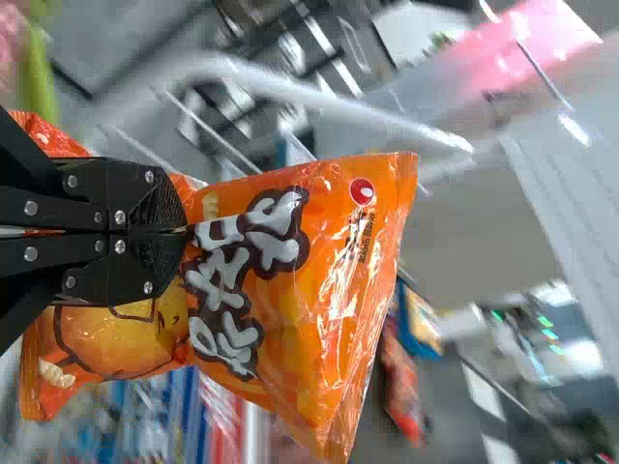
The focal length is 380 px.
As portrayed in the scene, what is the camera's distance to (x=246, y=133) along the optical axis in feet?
8.478

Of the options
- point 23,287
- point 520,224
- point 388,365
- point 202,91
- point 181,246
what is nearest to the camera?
point 23,287

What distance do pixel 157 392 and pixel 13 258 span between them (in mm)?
344

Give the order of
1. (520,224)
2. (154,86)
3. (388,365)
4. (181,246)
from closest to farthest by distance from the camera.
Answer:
1. (181,246)
2. (154,86)
3. (388,365)
4. (520,224)

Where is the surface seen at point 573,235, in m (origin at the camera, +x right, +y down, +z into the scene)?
(0.220, 0.005, 0.321)

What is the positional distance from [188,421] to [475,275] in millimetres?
1700

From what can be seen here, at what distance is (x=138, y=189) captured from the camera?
141 mm

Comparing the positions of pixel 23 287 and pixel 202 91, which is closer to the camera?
pixel 23 287

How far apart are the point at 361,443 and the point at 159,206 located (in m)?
0.981

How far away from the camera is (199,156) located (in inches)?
81.02

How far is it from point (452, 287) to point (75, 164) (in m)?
1.968

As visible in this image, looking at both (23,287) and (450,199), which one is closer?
(23,287)

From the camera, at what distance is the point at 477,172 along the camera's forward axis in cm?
160.6

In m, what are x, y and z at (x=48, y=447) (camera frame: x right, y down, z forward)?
(-0.261, 0.215, 0.373)

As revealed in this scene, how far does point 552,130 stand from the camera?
14.84 inches

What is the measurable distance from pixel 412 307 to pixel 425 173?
101.1 cm

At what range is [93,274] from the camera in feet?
0.398

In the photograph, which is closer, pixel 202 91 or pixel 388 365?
pixel 388 365

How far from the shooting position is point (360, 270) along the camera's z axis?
184 millimetres

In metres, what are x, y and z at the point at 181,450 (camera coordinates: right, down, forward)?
(-0.132, 0.222, 0.377)

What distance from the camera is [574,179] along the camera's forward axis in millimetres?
342

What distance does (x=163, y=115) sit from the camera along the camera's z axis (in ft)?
6.346

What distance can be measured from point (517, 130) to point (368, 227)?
0.997ft
